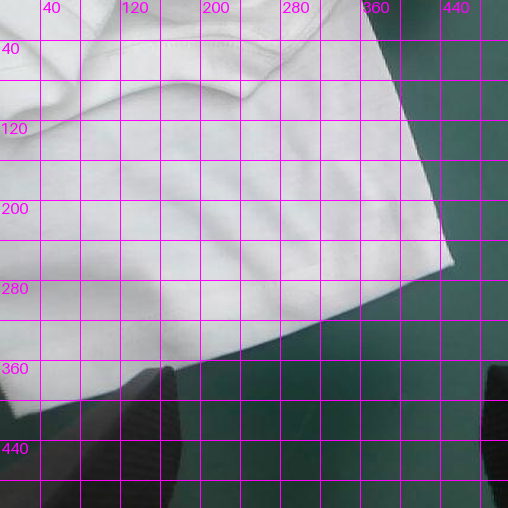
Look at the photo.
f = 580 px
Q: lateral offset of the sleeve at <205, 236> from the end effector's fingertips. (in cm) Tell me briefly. About 4.9 centimetres left, I think.
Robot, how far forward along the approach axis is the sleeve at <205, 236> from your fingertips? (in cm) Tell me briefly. Something like 12.4 centimetres.
